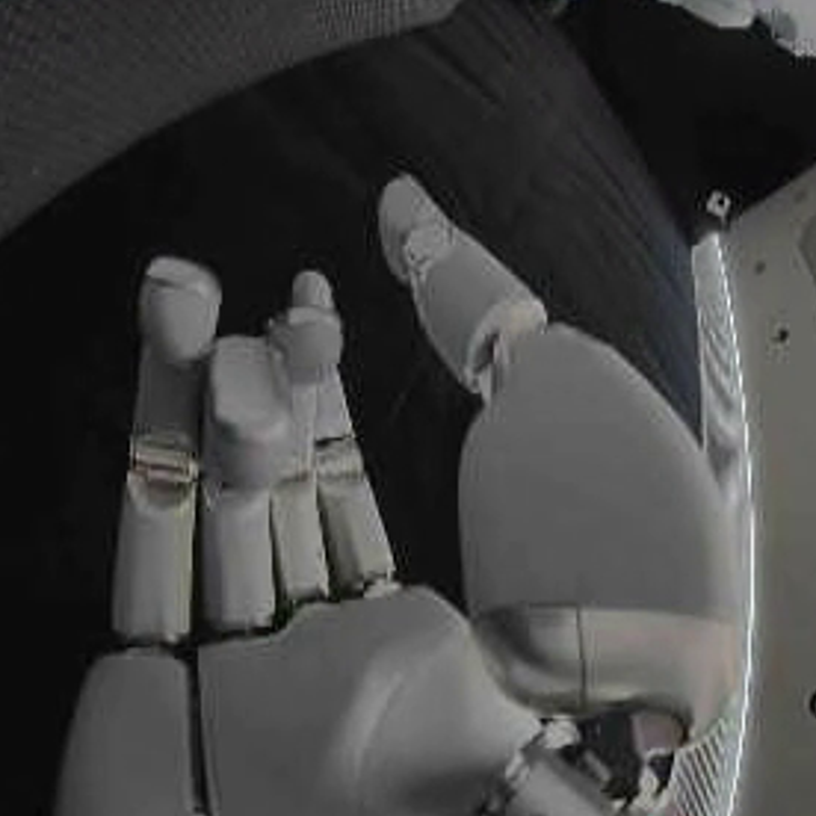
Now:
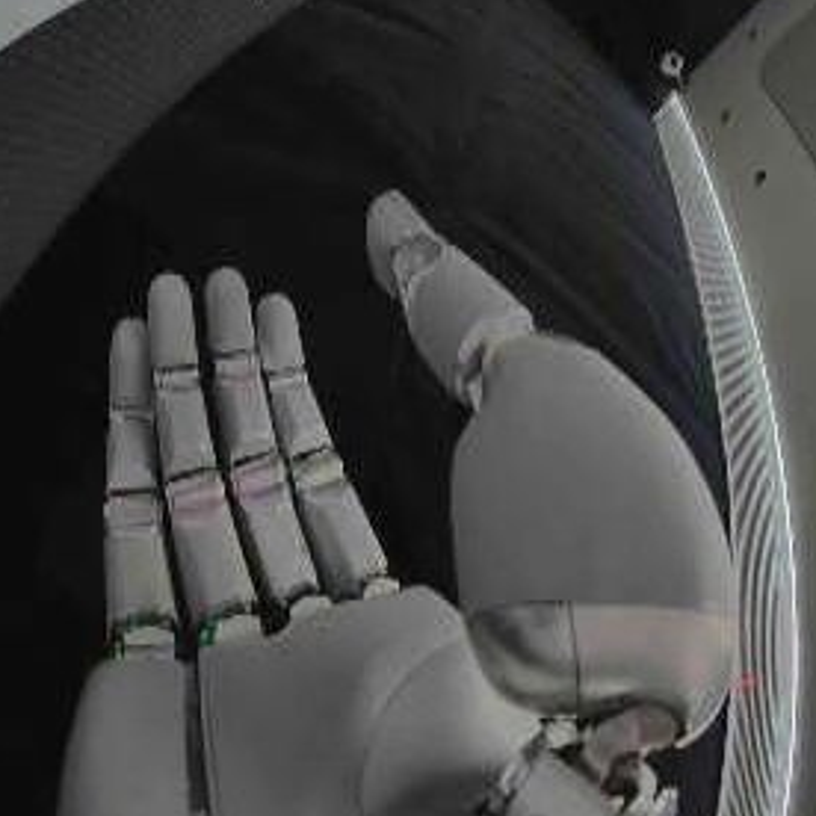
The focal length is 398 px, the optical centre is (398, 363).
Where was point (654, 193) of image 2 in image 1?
[678, 323]
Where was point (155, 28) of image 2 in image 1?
[262, 2]
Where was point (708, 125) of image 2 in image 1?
[741, 271]
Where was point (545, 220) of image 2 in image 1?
[570, 314]
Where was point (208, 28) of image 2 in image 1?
[306, 22]
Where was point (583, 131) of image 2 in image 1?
[623, 242]
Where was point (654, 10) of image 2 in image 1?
[713, 147]
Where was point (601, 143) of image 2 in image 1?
[637, 259]
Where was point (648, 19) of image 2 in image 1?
[705, 154]
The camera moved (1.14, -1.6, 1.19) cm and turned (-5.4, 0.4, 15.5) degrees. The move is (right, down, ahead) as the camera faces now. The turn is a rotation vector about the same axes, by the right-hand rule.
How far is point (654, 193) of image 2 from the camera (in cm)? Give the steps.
Match in image 1: (678, 323)
Lens distortion: too large to triangulate
Depth ≈ 163.0 cm
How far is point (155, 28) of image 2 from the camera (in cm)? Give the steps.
Match in image 1: (262, 2)
Lens distortion: too large to triangulate
Depth ≈ 23.3 cm
